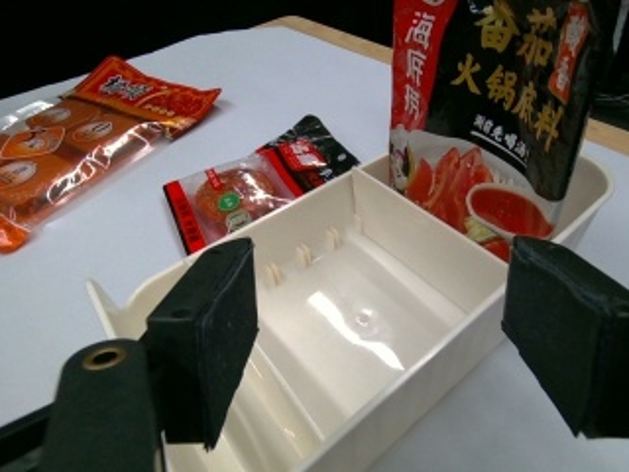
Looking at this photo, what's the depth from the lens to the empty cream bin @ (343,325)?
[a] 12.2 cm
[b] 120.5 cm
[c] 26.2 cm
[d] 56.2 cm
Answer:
c
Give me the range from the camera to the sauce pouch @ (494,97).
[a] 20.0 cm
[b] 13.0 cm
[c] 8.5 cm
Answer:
a
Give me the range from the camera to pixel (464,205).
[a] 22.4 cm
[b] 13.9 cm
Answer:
a
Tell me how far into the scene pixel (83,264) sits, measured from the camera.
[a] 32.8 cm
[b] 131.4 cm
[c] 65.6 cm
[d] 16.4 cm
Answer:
a
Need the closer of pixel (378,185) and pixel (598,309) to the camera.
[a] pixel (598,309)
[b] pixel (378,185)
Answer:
a
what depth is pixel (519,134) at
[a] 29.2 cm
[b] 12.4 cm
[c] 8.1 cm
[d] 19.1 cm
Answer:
d
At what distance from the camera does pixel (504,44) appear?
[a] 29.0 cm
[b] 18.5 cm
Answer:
b
